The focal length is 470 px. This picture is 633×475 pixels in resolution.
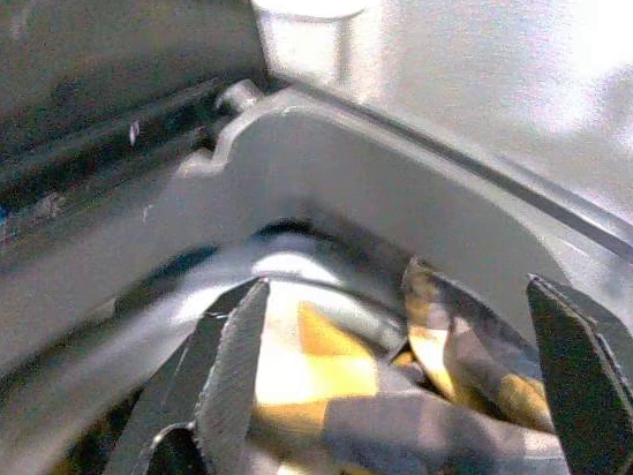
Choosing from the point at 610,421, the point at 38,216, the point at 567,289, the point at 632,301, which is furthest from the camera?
the point at 38,216

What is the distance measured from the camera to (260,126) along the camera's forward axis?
293 mm

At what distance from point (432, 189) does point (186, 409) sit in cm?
21.1

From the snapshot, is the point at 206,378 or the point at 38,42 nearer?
the point at 206,378

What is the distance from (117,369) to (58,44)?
0.22 meters

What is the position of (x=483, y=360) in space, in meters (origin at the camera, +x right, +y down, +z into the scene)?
(0.093, 0.068, 0.259)

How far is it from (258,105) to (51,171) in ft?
0.41

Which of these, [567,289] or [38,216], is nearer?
[567,289]

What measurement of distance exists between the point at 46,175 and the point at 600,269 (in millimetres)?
275

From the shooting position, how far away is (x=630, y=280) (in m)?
0.20

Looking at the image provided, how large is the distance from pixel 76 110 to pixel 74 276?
0.09m

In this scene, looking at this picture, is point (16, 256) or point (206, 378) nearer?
point (206, 378)

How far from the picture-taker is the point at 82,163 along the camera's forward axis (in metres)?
0.26

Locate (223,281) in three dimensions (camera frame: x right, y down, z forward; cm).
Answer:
(-6.7, 3.2, 34.5)

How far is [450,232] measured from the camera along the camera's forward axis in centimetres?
26.1

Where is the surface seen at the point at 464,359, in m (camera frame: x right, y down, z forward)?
(0.085, 0.070, 0.269)

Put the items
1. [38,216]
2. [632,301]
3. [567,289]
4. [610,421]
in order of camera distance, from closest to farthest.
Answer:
1. [610,421]
2. [567,289]
3. [632,301]
4. [38,216]

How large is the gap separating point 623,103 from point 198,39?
0.39 metres

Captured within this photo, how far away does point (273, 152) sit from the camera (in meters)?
0.30

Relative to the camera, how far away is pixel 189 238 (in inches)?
11.81

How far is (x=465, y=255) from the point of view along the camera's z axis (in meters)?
0.26

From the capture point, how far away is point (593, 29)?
1.353ft

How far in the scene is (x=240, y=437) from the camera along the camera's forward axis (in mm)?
87
